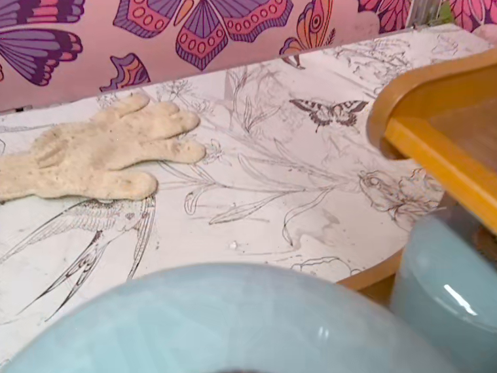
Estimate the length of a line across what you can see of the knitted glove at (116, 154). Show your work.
True size ≈ 20.5 cm
Edge pixels: (5, 201), (200, 120)
Size in the image = √((200 − 5)² + (201 − 120)²) = 211 px
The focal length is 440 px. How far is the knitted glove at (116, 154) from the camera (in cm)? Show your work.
Distance = focal length × true size ÷ size in the image = 440 × 20.5 ÷ 211 = 42.7 cm
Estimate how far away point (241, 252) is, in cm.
35.5
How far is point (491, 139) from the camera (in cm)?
20.6
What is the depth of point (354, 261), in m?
0.349
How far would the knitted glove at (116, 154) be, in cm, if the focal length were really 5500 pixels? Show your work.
Distance = focal length × true size ÷ size in the image = 5500 × 20.5 ÷ 211 = 534.4 cm
